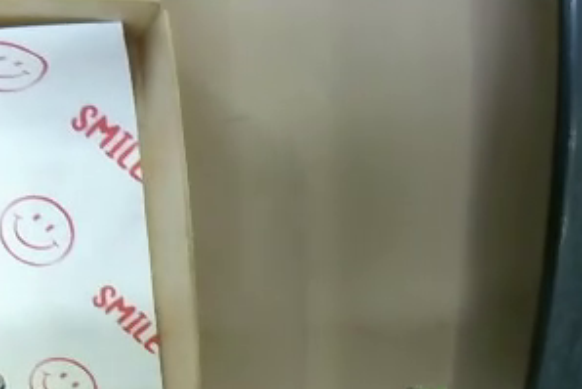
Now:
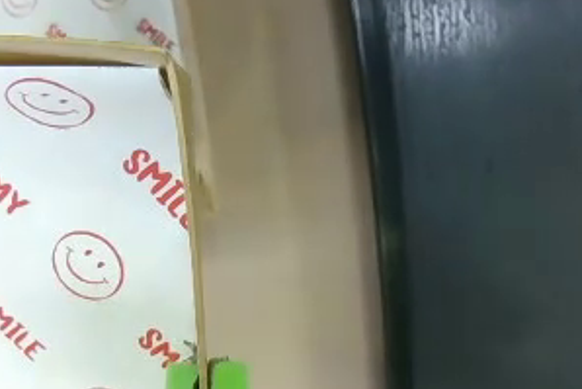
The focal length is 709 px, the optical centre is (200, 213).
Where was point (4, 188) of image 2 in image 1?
moved
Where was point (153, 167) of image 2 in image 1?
moved
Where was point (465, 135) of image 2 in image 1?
out of view
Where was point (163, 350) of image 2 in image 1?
moved
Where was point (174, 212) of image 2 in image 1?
moved
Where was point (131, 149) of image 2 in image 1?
moved
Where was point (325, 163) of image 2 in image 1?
out of view
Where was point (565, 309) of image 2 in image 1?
out of view
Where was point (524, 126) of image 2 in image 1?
out of view
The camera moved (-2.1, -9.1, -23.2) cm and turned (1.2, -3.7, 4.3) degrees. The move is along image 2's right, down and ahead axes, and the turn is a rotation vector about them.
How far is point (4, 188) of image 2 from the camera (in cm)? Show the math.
Match in image 1: it moved, so can't triangulate
Estimated depth ≈ 14.3 cm
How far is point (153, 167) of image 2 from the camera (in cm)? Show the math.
Match in image 1: it moved, so can't triangulate
Estimated depth ≈ 13.6 cm
